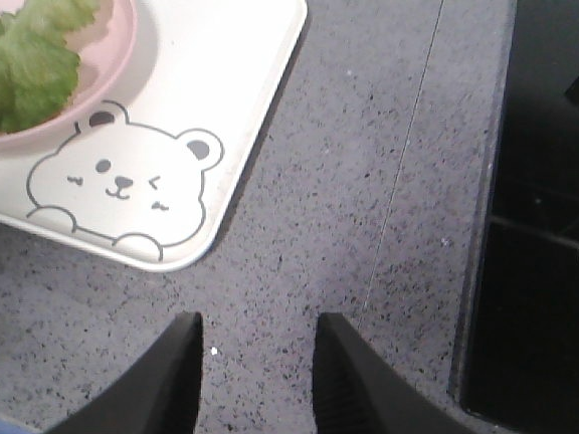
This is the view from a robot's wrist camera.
- Is there more horizontal room between the plate seen at (x=104, y=44) and the right edge of the photo than between it and the left edge?
- Yes.
- If the lettuce leaf seen at (x=7, y=65) were slid sideways to the farther side edge of the photo, which edge would it reach, left or right?
- Right.
